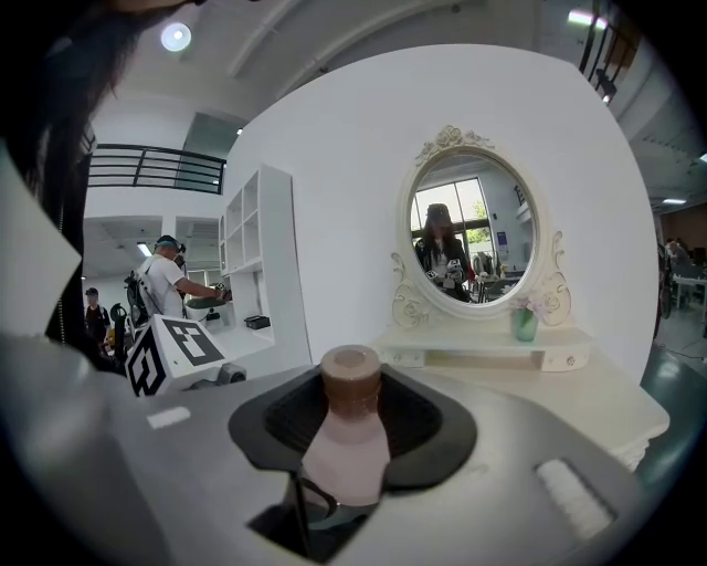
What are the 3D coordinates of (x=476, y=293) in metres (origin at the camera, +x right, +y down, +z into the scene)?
(0.434, 0.044, 0.514)

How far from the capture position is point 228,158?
2.332m

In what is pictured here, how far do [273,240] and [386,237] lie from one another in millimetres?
679

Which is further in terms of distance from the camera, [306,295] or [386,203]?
[306,295]

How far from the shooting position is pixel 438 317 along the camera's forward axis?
567mm

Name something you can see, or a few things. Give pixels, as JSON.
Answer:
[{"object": "oval mirror", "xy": [473, 226]}, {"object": "small container", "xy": [348, 441]}]

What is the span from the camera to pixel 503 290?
0.463m

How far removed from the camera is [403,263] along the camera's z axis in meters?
0.614

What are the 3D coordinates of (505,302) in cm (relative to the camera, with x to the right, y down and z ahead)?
(49.1, 6.9, 43.0)

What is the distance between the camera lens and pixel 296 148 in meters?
1.015

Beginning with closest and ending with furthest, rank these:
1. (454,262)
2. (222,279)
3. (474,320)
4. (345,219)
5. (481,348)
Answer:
(481,348) < (474,320) < (454,262) < (345,219) < (222,279)

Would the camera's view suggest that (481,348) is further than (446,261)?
No

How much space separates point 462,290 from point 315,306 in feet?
2.599

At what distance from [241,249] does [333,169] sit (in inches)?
43.17

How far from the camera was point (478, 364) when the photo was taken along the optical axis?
0.425 metres

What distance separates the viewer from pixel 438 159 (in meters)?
0.509

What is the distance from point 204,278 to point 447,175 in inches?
178.51

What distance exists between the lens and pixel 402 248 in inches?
23.93
